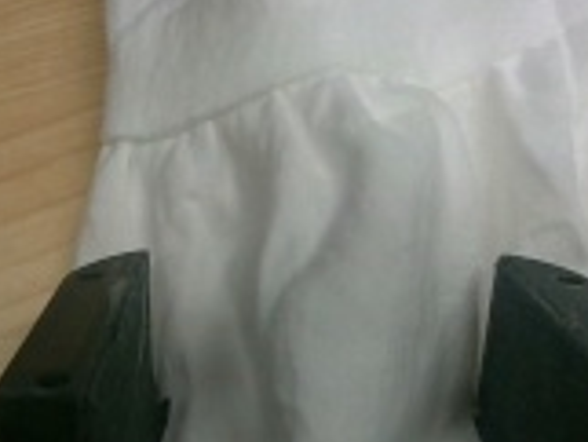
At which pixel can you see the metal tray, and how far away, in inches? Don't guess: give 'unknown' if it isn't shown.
unknown
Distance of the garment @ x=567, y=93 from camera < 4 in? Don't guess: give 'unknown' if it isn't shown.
No.
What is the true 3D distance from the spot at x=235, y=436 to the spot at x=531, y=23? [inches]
4.1
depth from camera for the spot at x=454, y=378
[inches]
4.1
